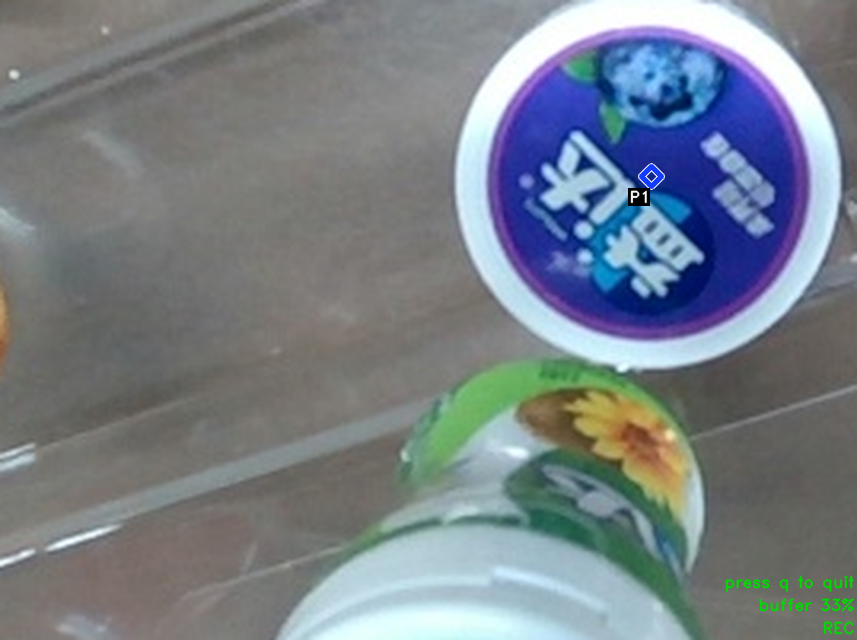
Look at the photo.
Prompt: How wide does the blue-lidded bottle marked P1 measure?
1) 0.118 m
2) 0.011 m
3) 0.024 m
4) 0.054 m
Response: 4

